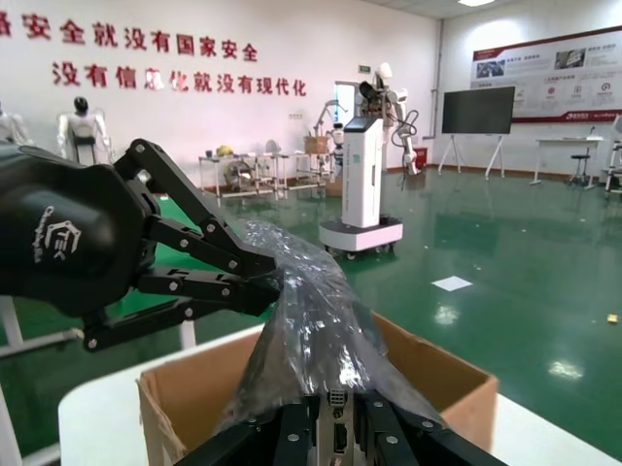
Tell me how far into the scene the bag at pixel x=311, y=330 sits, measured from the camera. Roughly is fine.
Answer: 14 centimetres
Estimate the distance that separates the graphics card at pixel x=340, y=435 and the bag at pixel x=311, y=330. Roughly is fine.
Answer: 4 centimetres
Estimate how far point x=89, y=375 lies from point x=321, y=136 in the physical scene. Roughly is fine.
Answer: 455 centimetres
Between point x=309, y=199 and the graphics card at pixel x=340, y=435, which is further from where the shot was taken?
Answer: point x=309, y=199
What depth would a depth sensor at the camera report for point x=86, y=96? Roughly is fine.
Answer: 455 centimetres
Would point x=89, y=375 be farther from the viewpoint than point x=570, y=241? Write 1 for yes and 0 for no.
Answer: 0
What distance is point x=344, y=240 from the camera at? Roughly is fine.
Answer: 316 centimetres
